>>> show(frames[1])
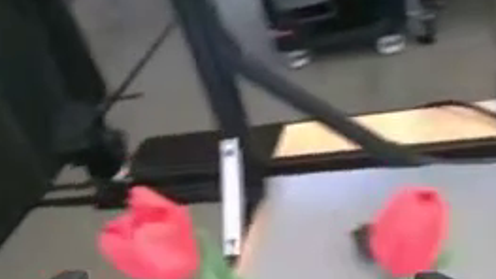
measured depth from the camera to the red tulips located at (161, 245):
0.33 m
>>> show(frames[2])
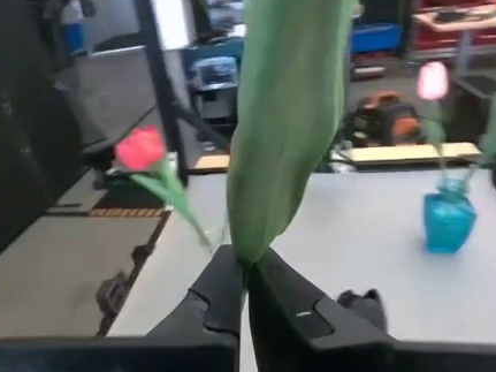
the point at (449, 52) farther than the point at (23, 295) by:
1.87 m
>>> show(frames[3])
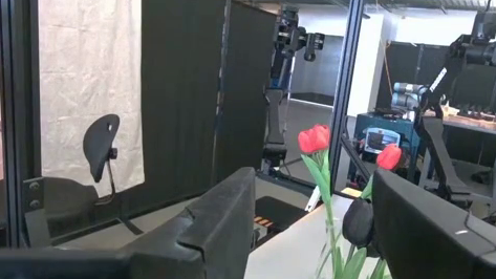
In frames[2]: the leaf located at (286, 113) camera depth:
0.09 m
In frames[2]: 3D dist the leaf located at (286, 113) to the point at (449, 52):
4.32 m
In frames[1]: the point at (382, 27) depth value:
2.88 m
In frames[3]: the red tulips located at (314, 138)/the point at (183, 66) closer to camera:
the red tulips located at (314, 138)
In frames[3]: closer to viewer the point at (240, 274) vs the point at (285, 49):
the point at (240, 274)
